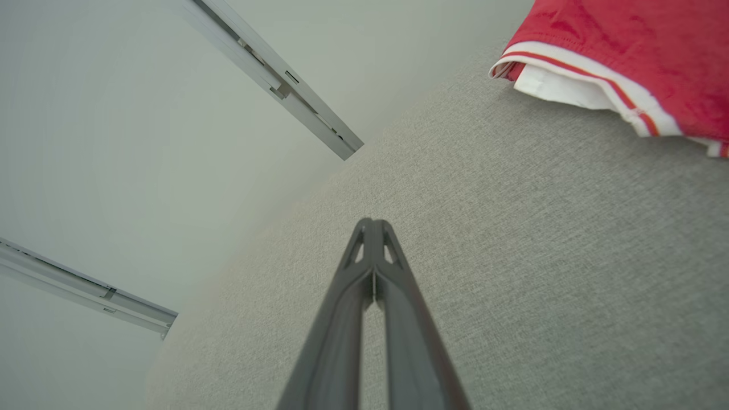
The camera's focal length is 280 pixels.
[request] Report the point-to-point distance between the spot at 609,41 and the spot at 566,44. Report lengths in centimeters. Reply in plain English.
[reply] It comes to 2.4 centimeters.
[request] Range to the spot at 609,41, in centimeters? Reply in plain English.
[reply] 16.2 centimeters, roughly.
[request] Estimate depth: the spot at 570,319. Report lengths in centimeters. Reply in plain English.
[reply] Somewhere near 12.9 centimeters.
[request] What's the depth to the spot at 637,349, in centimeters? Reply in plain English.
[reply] About 10.8 centimeters.
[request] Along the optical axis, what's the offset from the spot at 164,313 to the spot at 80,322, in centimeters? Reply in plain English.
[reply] Something like -19.5 centimeters.
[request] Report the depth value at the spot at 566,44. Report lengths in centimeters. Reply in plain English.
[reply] Looks like 18.0 centimeters.
